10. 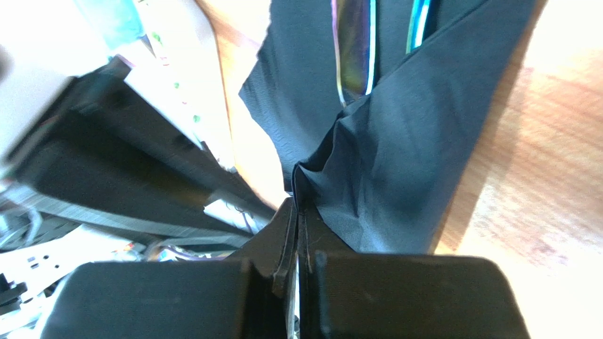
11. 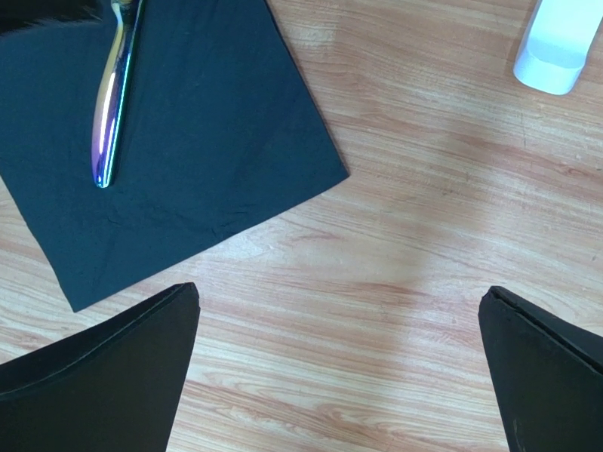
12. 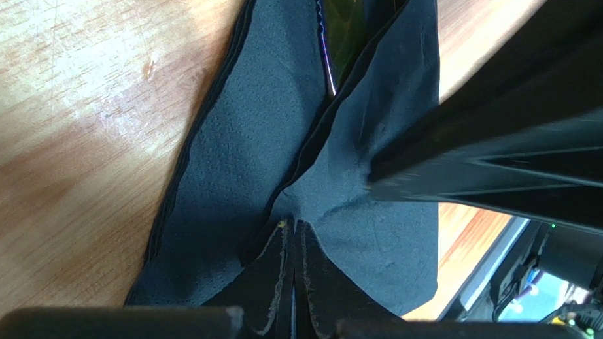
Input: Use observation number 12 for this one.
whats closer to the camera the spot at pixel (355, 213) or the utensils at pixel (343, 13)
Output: the utensils at pixel (343, 13)
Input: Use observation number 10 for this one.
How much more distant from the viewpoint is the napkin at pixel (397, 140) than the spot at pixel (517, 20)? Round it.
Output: 4cm
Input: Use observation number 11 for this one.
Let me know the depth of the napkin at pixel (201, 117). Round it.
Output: 29cm
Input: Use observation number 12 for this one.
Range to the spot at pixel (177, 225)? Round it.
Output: 12cm
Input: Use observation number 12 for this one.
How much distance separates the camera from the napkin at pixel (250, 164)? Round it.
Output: 13cm
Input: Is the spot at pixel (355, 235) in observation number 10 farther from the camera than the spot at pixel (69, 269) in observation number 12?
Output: yes
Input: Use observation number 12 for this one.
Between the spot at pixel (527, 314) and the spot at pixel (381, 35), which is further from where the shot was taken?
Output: the spot at pixel (527, 314)
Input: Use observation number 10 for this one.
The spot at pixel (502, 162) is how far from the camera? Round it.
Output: 9cm
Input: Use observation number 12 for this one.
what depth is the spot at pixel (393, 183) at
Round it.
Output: 14cm
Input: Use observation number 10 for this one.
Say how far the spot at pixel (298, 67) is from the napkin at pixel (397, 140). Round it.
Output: 6cm
